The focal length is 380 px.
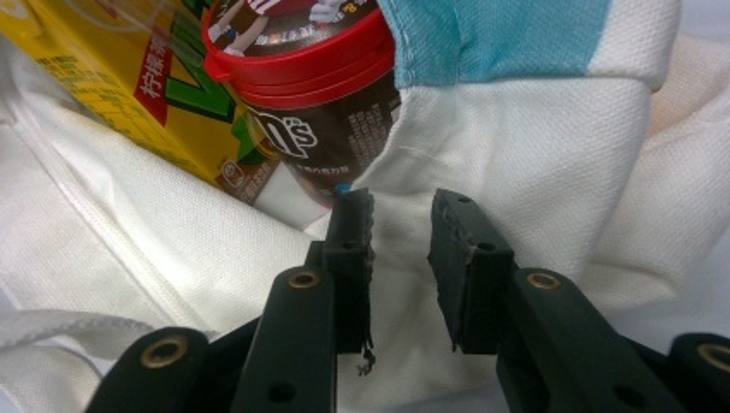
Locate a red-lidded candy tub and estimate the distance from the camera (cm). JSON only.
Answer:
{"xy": [302, 95], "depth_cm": 9.7}

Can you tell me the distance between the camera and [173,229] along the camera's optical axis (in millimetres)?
106

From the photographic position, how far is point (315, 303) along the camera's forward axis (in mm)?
63

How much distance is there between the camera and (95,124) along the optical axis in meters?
0.128

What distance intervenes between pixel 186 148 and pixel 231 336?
78 millimetres

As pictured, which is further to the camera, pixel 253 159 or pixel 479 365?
pixel 253 159

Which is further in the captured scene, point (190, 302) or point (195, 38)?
point (195, 38)

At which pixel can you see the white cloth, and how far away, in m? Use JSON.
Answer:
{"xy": [519, 155], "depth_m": 0.084}

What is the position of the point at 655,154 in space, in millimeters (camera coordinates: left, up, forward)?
(-65, 12, 83)

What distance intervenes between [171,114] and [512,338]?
120 millimetres

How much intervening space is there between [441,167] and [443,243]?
23mm

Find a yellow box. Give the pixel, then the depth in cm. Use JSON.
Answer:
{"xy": [129, 78], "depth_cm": 11.2}

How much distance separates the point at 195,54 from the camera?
0.417 ft

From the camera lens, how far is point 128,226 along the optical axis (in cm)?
11.7

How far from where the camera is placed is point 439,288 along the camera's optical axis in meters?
0.090

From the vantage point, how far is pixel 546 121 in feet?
0.257

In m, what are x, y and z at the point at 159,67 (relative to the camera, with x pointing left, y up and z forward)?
(0.065, 0.044, 0.118)

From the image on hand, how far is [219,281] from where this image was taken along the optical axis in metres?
0.100

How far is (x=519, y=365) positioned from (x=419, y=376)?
1.30 inches
